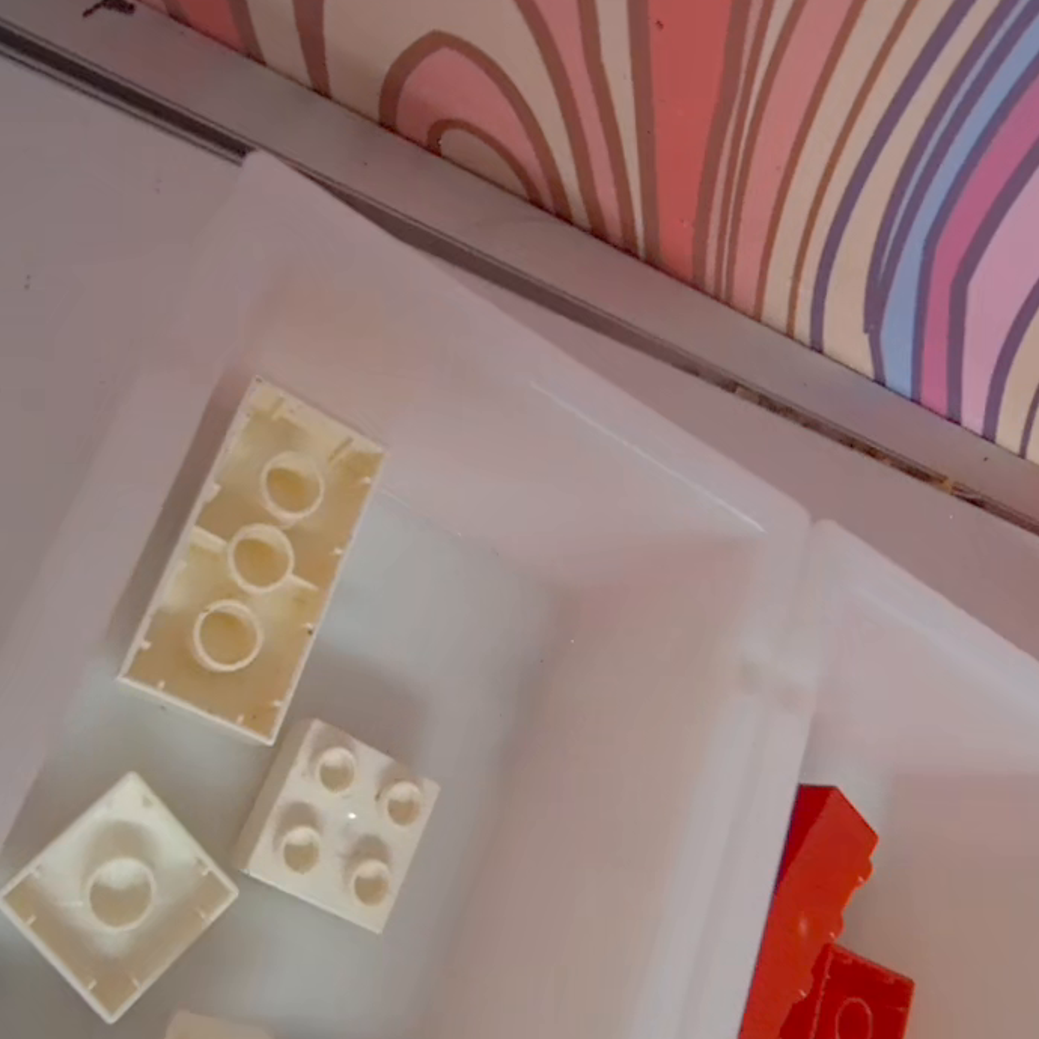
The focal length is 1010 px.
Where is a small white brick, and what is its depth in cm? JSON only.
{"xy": [341, 813], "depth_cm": 20.9}
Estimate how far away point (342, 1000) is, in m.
0.223
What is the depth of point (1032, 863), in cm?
25.4
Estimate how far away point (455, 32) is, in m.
0.244
